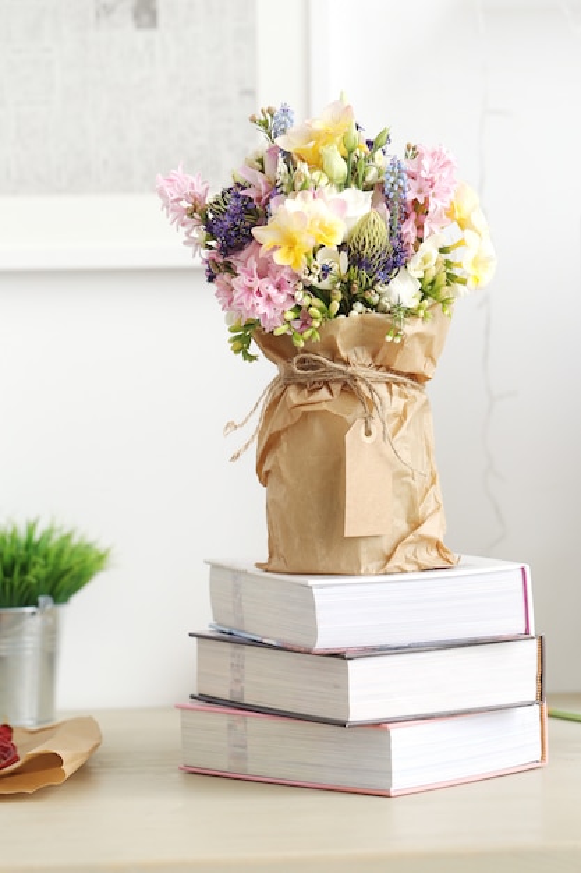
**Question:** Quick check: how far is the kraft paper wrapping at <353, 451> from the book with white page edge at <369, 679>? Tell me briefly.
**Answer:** 0.17 metres or so.

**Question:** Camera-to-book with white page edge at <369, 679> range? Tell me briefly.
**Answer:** Roughly 1.30 metres.

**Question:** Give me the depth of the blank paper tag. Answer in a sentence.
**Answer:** That's 1.34 metres.

